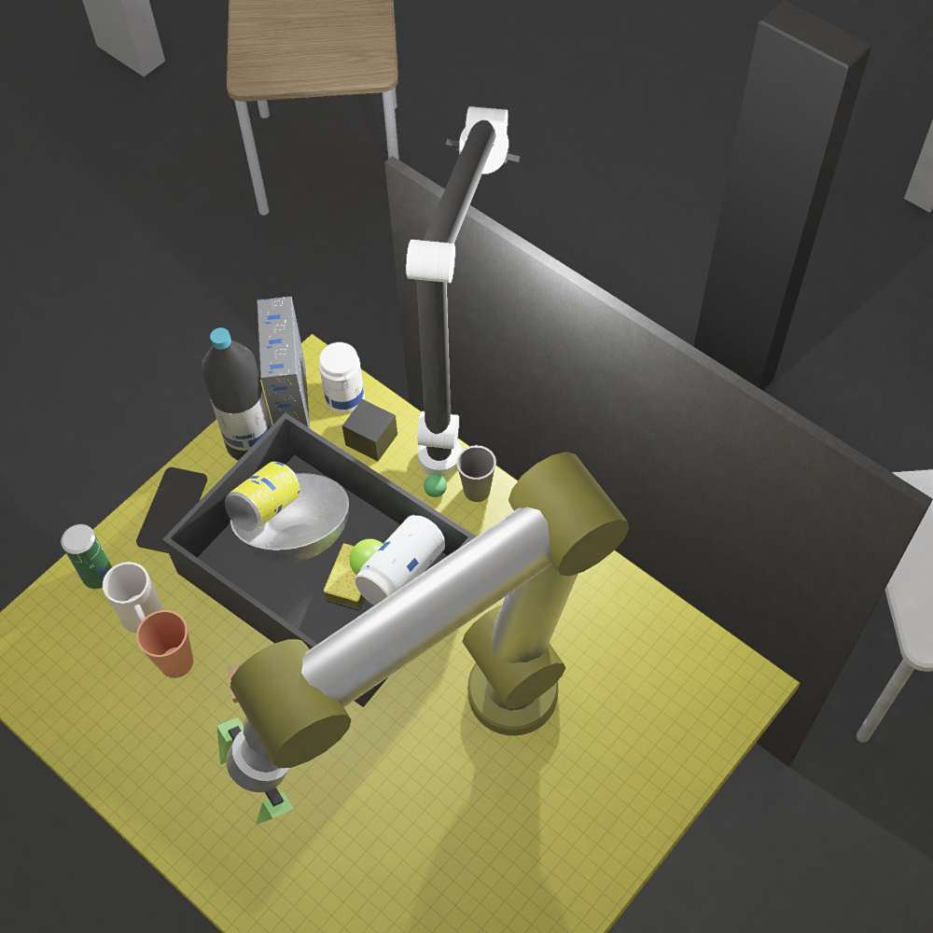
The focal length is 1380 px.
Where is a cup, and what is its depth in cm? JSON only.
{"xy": [476, 472], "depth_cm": 237.1}
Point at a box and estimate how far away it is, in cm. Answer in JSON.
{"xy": [369, 430], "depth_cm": 237.1}
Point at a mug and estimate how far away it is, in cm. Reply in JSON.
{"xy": [127, 589], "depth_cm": 225.6}
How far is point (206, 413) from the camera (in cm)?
356.6
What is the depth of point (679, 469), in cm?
247.9
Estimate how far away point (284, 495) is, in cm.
224.0
